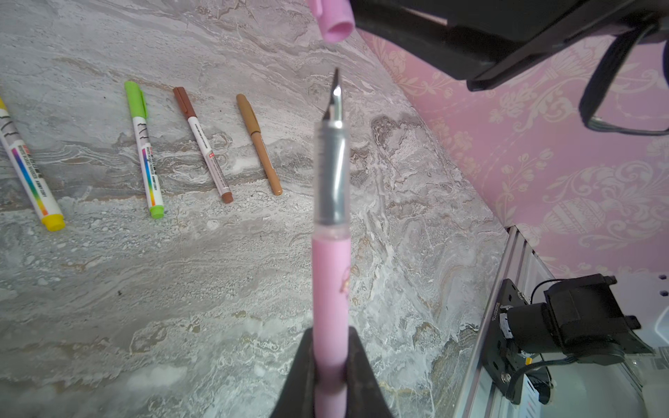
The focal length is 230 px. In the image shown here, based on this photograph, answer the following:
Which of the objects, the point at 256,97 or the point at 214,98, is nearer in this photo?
the point at 214,98

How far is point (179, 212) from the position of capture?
8.57 inches

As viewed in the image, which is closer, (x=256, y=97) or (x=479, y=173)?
(x=256, y=97)

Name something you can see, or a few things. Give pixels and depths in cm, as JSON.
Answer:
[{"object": "pink pen cap", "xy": [335, 22], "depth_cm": 8.4}]

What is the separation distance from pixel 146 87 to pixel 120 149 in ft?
0.275

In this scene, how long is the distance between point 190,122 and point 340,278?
0.267 meters

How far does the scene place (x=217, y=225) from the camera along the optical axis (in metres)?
0.230

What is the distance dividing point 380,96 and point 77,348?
57.6cm

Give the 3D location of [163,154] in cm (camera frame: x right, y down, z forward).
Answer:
(-16.8, -4.6, 23.4)

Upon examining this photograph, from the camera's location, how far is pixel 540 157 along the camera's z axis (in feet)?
1.757

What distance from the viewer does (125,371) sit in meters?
0.157

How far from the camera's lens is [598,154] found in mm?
479

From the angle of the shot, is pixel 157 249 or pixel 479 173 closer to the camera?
pixel 157 249

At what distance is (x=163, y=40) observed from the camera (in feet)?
0.971

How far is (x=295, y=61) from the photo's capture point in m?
0.428

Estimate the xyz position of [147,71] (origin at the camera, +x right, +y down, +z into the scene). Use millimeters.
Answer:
(-209, -140, 266)

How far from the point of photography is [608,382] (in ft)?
1.588

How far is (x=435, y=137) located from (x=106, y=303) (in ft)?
2.114
